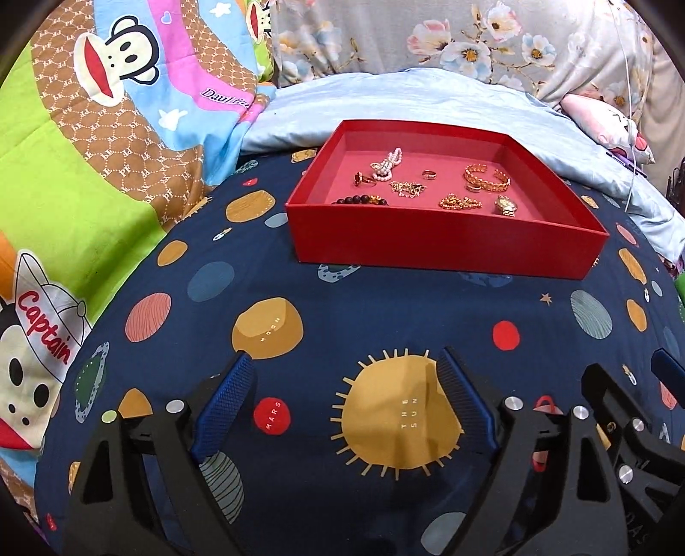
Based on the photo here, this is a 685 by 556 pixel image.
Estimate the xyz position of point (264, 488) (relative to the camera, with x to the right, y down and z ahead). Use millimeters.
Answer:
(-36, 98, 89)

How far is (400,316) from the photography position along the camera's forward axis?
153 millimetres

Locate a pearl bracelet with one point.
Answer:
(388, 165)

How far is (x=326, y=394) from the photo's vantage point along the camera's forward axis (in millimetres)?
124

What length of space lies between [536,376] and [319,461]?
0.127 metres

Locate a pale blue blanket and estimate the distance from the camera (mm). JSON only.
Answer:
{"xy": [428, 99], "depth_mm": 523}

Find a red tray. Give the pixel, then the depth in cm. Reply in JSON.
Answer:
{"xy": [445, 244], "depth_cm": 15.6}

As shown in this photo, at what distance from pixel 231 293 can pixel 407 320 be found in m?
0.120

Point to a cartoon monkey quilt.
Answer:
(86, 141)

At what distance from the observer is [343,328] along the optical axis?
0.150m

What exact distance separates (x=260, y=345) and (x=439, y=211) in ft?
0.423

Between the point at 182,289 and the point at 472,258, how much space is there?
8.50 inches

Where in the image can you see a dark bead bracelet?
[360,200]

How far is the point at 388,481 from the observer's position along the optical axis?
91 mm

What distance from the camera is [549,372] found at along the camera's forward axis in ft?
0.372

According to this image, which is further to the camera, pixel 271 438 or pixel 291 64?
pixel 291 64

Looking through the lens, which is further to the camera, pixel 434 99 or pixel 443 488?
pixel 434 99

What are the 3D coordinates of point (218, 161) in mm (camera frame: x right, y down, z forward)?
(-183, -172, 329)

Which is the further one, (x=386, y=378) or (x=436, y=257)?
(x=436, y=257)

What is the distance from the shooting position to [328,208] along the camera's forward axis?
15.0cm

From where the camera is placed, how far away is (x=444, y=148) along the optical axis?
1.028ft

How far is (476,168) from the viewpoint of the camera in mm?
285

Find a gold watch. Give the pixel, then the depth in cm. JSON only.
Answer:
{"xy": [506, 206], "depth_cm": 20.6}
